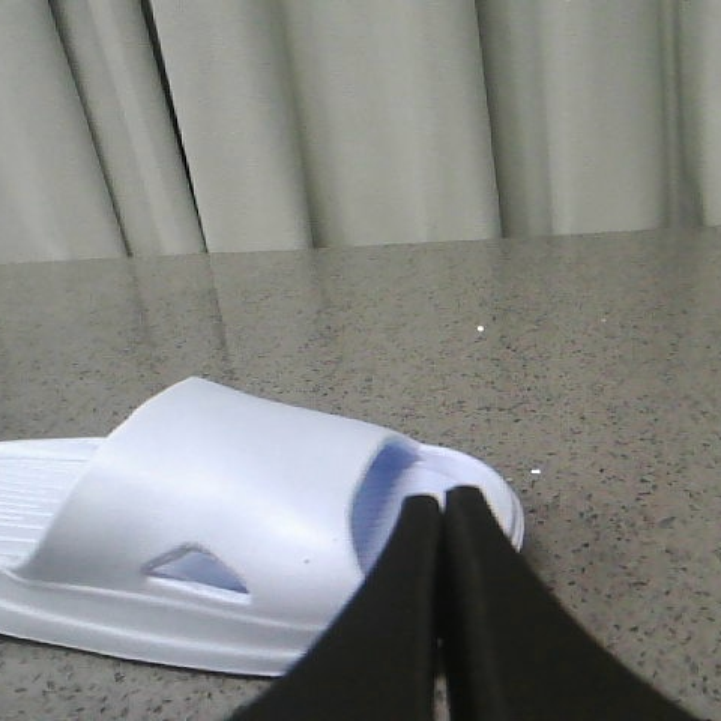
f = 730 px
distance camera the slipper near column 203, row 536
Answer in cm. Roughly is fine. Digits only.
=> 21
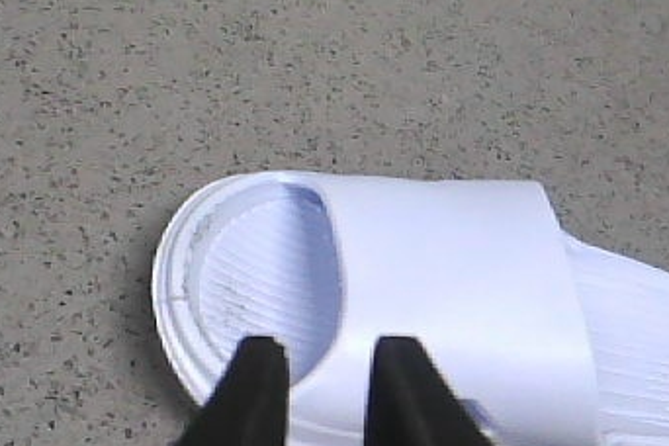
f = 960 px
distance camera the slipper near column 634, row 384
Answer in cm. Roughly is fine. Digits only.
=> 32
